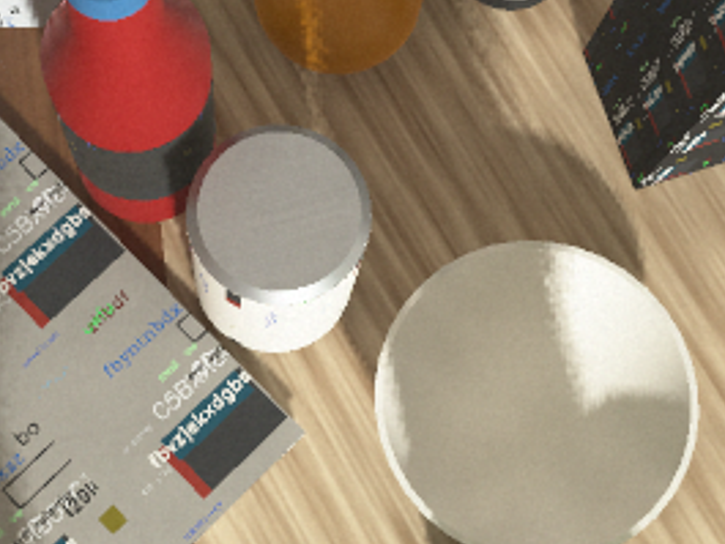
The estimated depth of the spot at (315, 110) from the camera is 73.9 cm.
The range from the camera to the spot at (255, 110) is 73.7 cm.
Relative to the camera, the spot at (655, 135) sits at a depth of 69.0 cm.
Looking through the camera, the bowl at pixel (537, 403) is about 71.7 cm away.
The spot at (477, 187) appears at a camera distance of 73.7 cm.
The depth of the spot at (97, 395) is 69.9 cm.
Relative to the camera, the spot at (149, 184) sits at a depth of 66.0 cm.
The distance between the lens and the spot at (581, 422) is 71.6 cm.
